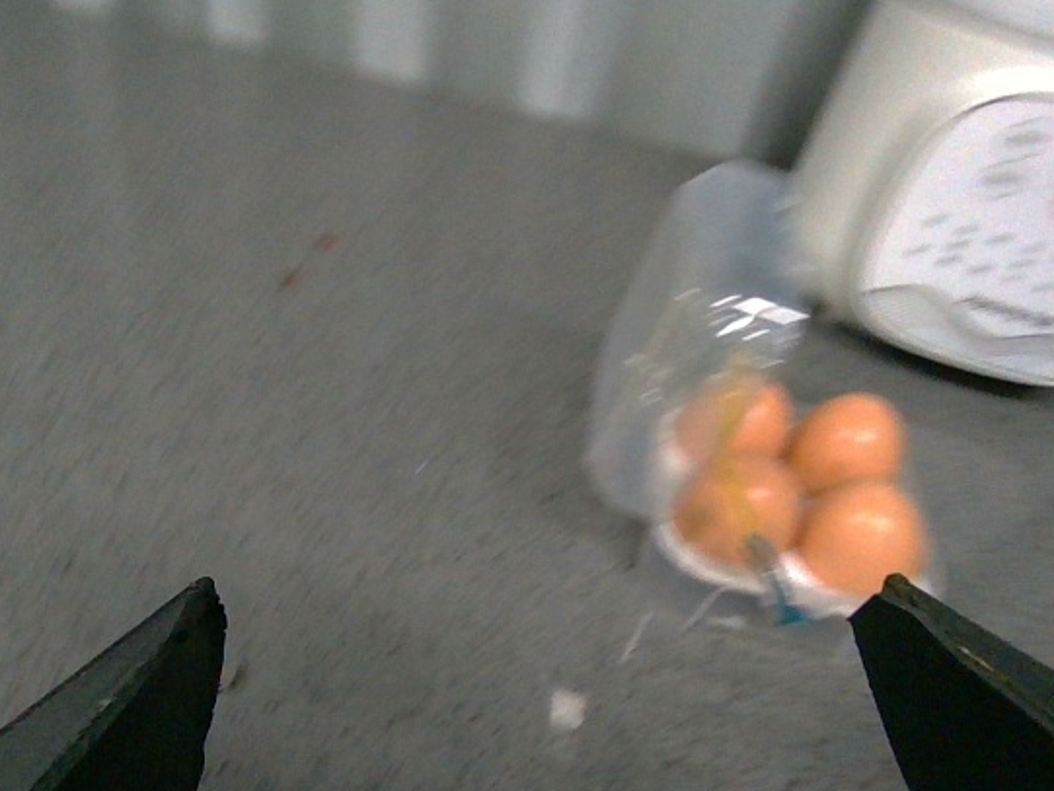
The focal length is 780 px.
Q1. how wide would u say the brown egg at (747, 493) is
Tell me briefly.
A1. roughly 3.7 centimetres

